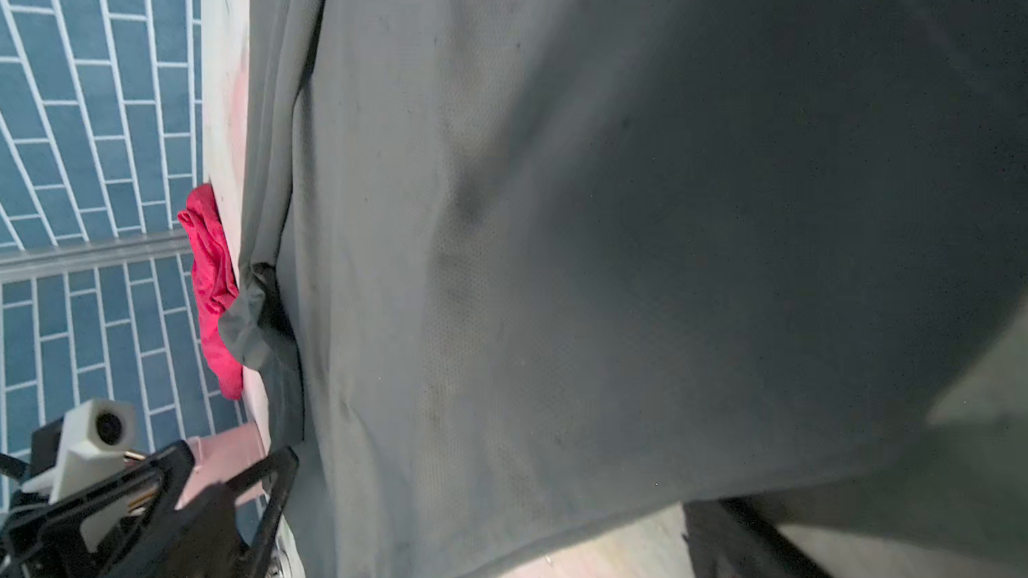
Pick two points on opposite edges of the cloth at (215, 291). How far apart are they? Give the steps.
True span ≈ 29.6 cm
Opposite edges: (196, 187), (235, 399)
Span in pixels = √((235 - 196)² + (399 - 187)²) = 216 px
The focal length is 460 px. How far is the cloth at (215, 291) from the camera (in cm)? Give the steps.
Distance = focal length · true span / span in pixels = 460 · 29.6 / 216 = 63.0 cm
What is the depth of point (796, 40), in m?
0.070
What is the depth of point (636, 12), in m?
0.089
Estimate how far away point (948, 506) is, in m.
0.064
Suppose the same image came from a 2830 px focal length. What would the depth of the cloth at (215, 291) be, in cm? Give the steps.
Distance = focal length · true span / span in pixels = 2830 · 29.6 / 216 = 387.8 cm
